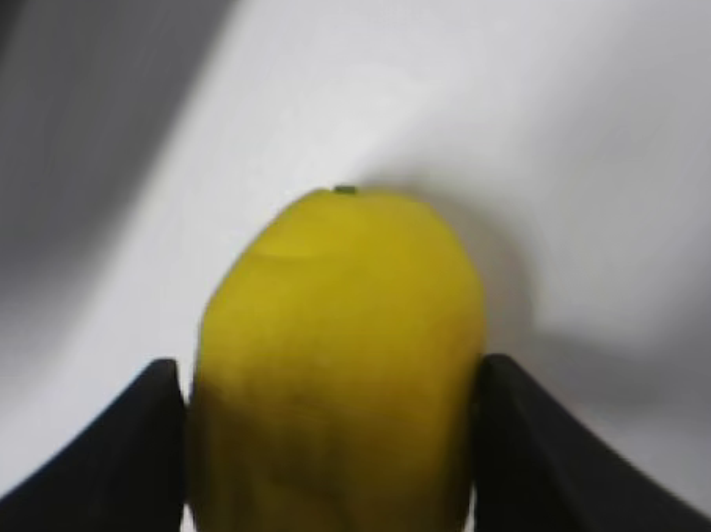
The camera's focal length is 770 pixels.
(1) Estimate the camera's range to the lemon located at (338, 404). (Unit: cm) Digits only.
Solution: 9.7
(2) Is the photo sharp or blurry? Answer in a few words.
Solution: Quite blurry
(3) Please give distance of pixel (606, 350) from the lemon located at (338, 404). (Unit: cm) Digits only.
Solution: 5.4
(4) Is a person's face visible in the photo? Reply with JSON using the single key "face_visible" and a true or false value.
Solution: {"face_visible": false}
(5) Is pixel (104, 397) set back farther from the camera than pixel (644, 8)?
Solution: Yes
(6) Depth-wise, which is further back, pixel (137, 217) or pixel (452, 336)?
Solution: pixel (137, 217)
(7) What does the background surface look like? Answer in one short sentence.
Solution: It is a plain, pale grey or white surface with soft shadows on it.
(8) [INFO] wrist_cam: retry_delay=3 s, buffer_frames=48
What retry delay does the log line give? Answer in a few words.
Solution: 3 s
